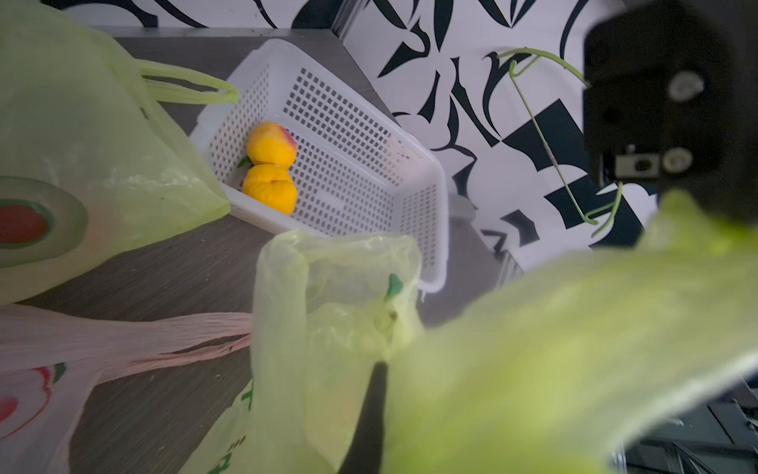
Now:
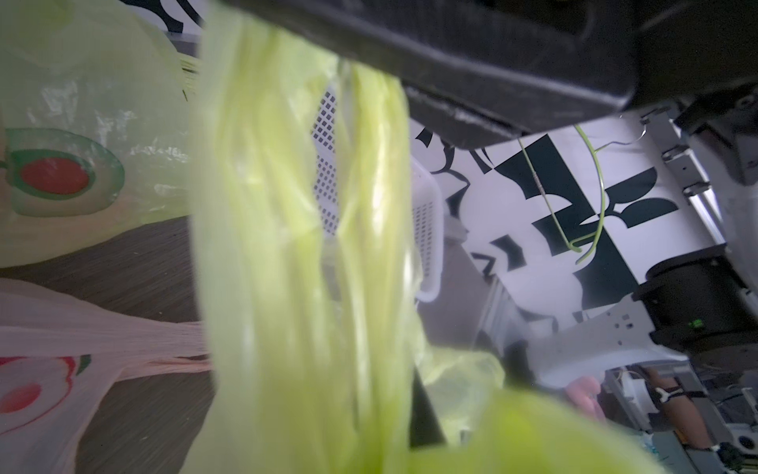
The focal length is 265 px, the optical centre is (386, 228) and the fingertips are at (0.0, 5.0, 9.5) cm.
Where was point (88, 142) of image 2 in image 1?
[37, 183]
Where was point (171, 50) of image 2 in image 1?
[125, 59]
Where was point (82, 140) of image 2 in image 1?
[30, 182]
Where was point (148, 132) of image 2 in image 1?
[105, 163]
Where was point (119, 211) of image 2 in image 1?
[91, 247]
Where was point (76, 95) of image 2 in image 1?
[14, 136]
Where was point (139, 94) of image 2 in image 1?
[90, 121]
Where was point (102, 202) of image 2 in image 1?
[69, 243]
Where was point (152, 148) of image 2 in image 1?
[112, 180]
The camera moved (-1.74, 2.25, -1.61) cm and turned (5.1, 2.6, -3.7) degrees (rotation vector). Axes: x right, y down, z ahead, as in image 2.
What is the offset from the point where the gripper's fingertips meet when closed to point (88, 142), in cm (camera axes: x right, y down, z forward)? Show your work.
Same point in image 1: (37, 183)
Lens distortion: small
Corrected for the turn = (37, 183) rotated by (-5.1, -2.6, 3.7) degrees = (11, 181)
Shift in x = 11 - 88 = -77 px
Pixels from centre = 11 - 386 = -375 px
Depth = (focal length * move right - pixels from centre * move ahead) / shift = (265 * (-1.74) - (-375) * (-1.61)) / (-77) = (-461.1 - 603.75) / (-77) = -1064.85 / (-77) = 13.8 cm
Right of the camera ≈ -15.6 cm
Down from the camera ≈ -4.2 cm
Offset = (right, down, depth) - fingertips = (-15.6, -4.2, 13.8) - (0.0, 5.0, 9.5) = (-15.6, -9.2, 4.3) cm
If I closed now, would that point be between the fingertips? no
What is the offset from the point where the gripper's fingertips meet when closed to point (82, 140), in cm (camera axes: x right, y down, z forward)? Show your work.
Same point in image 1: (30, 182)
Lens distortion: small
Corrected for the turn = (30, 182) rotated by (-5.1, -2.6, 3.7) degrees = (4, 180)
Shift in x = 4 - 82 = -78 px
Pixels from centre = 4 - 386 = -382 px
Depth = (focal length * move right - pixels from centre * move ahead) / shift = (265 * (-1.74) - (-382) * (-1.61)) / (-78) = (-461.1 - 615.02) / (-78) = -1076.12 / (-78) = 13.8 cm
Right of the camera ≈ -15.9 cm
Down from the camera ≈ -4.3 cm
Offset = (right, down, depth) - fingertips = (-15.9, -4.3, 13.8) - (0.0, 5.0, 9.5) = (-15.9, -9.3, 4.3) cm
If I closed now, would that point be between the fingertips? no
